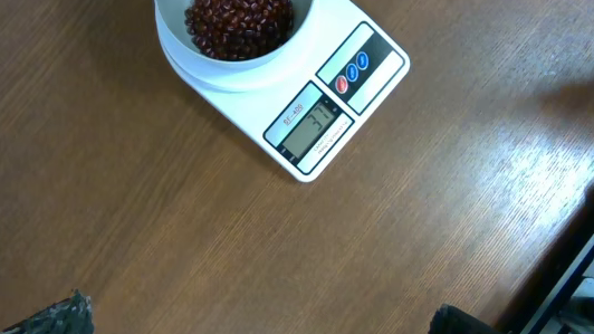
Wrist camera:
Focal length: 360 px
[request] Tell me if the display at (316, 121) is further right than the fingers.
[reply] yep
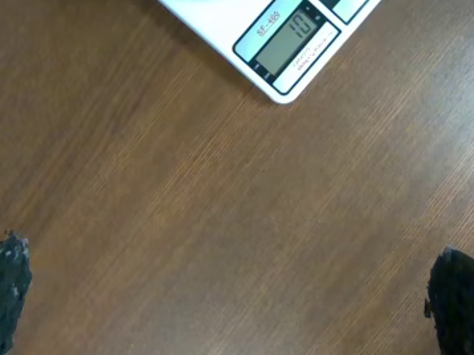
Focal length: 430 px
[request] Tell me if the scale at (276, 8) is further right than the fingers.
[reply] yep
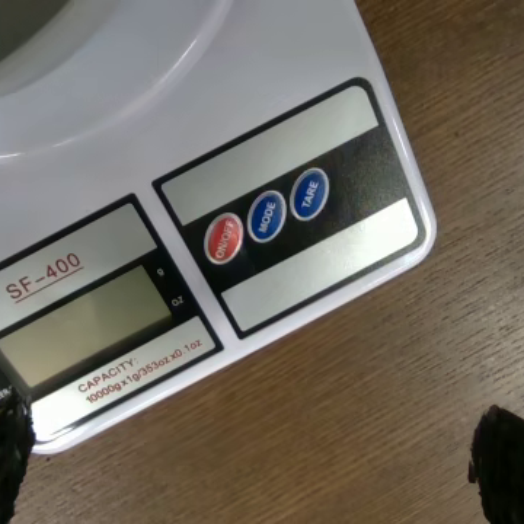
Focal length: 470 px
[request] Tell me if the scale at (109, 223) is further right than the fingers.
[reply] nope
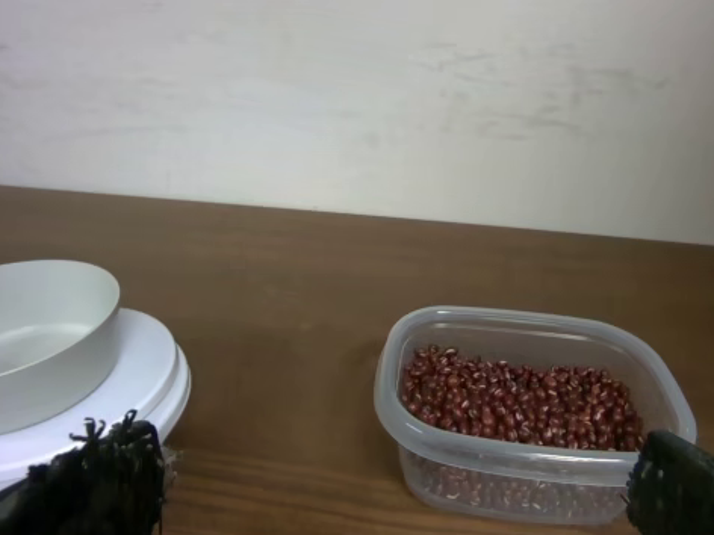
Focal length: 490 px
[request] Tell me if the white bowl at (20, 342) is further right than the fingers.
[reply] nope
